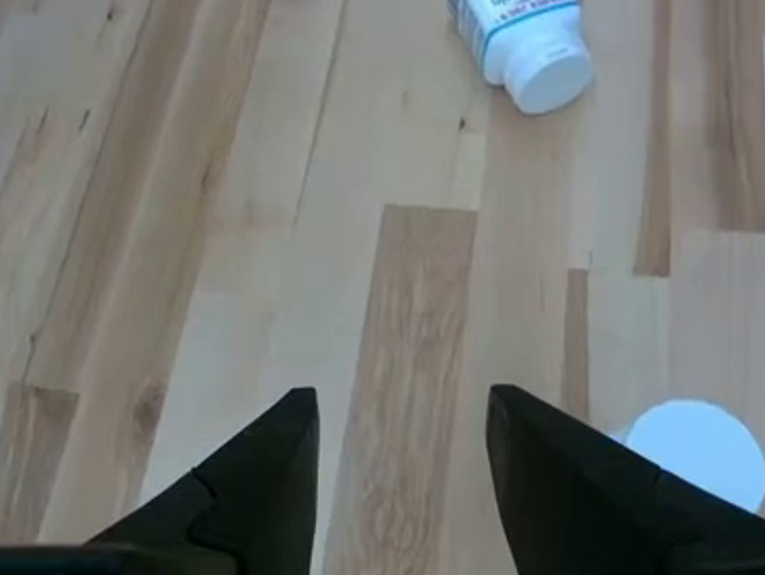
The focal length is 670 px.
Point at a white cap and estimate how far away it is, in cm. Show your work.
Pixel: (550, 68)
Endpoints: (507, 89), (588, 56)
Size in the image = √((588 - 507)² + (89 - 56)²) = 87 px
Actual size ≈ 3.9 cm
Distance = focal length × actual size / size in the image = 670 × 3.9 / 87 = 30.0 cm
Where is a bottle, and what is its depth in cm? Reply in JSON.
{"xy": [513, 7], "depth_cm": 31.5}
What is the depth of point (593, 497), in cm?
7.0
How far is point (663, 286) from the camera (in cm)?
29.5
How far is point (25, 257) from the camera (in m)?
0.356
